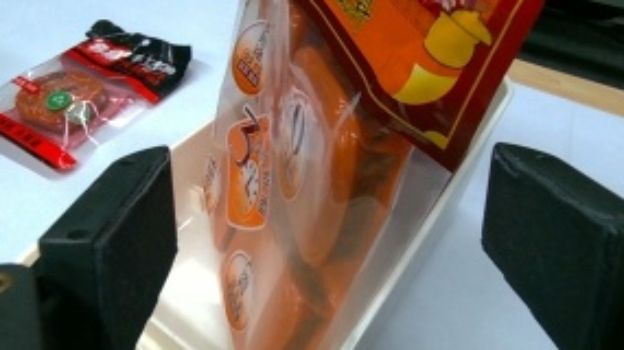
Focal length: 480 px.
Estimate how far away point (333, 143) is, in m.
0.135
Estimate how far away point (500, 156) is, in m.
0.093
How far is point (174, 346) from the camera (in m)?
0.192
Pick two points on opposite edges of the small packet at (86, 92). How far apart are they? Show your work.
True span ≈ 15.3 cm
Opposite edges: (11, 141), (166, 41)
Apparent span = √((166 - 11)² + (141 - 41)²) = 184 px
